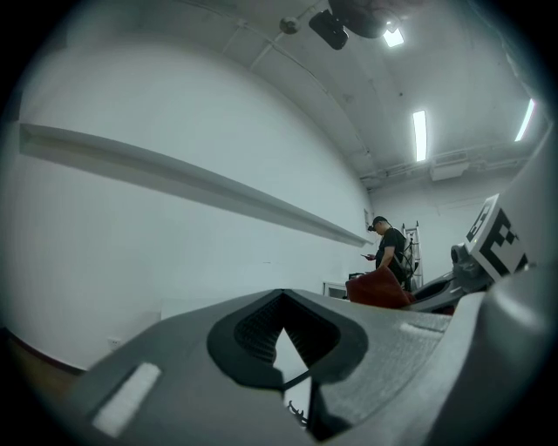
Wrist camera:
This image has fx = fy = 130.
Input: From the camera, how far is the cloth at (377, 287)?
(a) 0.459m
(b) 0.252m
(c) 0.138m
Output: (c) 0.138m
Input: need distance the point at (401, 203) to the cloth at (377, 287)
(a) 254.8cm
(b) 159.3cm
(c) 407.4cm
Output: (c) 407.4cm
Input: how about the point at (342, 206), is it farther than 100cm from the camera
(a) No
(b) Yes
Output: (b) Yes
